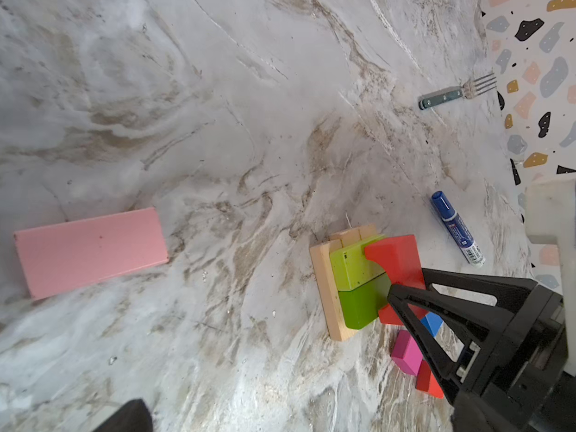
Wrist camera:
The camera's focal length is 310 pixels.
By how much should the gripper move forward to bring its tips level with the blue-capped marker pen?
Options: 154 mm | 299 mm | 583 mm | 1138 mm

299 mm

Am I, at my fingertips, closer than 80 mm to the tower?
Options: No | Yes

No

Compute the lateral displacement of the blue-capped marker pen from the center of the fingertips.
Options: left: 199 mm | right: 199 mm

right: 199 mm

